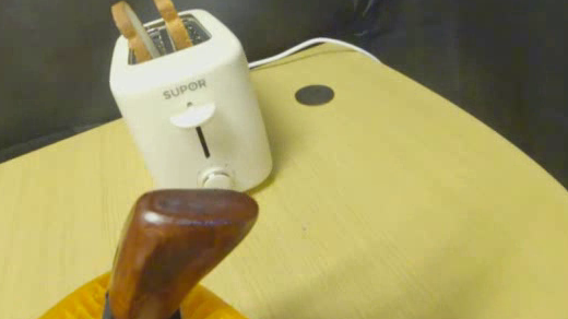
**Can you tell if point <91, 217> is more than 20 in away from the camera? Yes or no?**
No

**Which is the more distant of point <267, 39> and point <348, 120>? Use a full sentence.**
Between point <267, 39> and point <348, 120>, the object deeper in the scene is point <267, 39>.

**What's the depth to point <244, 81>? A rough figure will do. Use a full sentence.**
Looking through the camera, point <244, 81> is about 12 in away.

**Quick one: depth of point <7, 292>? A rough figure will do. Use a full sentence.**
Measured from the camera, point <7, 292> is 11 in away.

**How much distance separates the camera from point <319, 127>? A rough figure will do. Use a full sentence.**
Along the camera's viewing axis, point <319, 127> is 19 in out.

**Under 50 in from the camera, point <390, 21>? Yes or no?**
Yes

